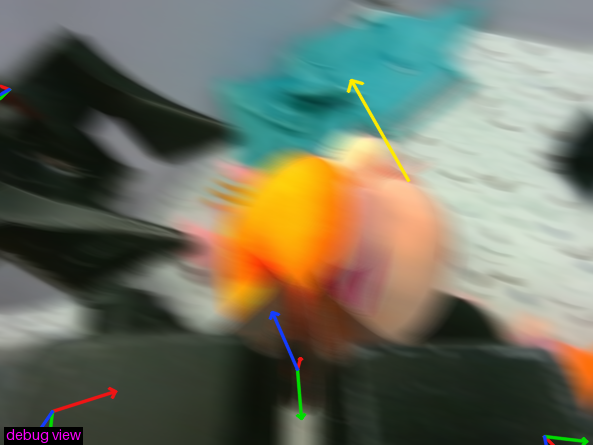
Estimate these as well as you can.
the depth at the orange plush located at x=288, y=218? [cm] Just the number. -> 12.4
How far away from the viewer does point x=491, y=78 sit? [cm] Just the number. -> 57.2
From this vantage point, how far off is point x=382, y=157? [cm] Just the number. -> 17.0
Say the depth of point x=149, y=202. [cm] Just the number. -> 74.7
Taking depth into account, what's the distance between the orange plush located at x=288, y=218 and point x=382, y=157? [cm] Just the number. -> 6.8
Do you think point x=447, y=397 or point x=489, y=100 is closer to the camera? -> point x=447, y=397
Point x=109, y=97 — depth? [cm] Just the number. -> 23.9
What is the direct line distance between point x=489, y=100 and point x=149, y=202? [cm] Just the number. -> 64.8
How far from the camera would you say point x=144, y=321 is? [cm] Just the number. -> 48.4
